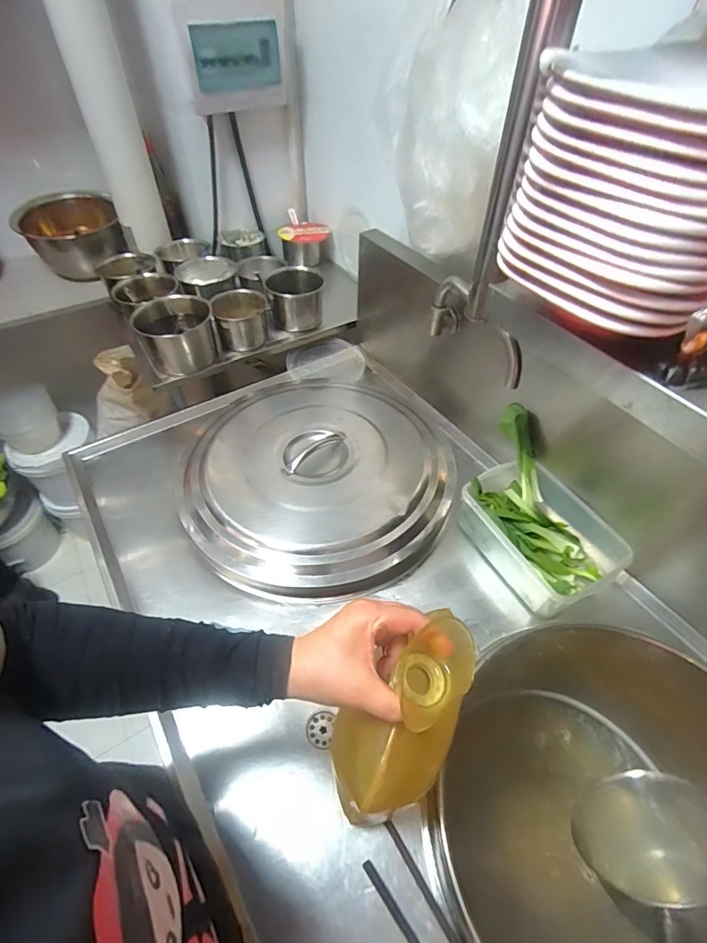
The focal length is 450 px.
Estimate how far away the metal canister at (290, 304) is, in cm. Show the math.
Edge pixels: (295, 266), (295, 334)
True size ≈ 15.6 cm
Size in the image = 334 - 266 = 68 px
Distance = focal length · true size / size in the image = 450 · 15.6 / 68 = 103.2 cm
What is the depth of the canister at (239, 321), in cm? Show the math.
Edge pixels: (241, 288), (241, 354)
True size ≈ 14.4 cm
Size in the image = 354 - 288 = 66 px
Distance = focal length · true size / size in the image = 450 · 14.4 / 66 = 98.2 cm
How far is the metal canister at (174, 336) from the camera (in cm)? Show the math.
Edge pixels: (132, 331), (216, 331)
True size ≈ 17.4 cm
Size in the image = 216 - 132 = 84 px
Distance = focal length · true size / size in the image = 450 · 17.4 / 84 = 93.2 cm
